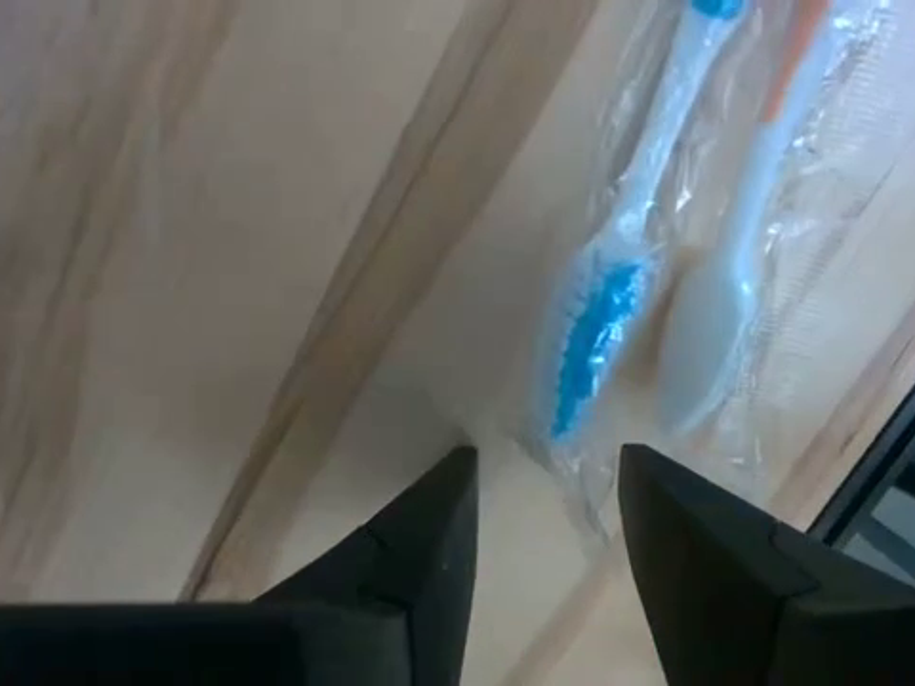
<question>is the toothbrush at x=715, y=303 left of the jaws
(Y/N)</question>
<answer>N</answer>
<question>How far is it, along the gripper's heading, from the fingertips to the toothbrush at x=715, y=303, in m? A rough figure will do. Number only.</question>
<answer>0.01</answer>
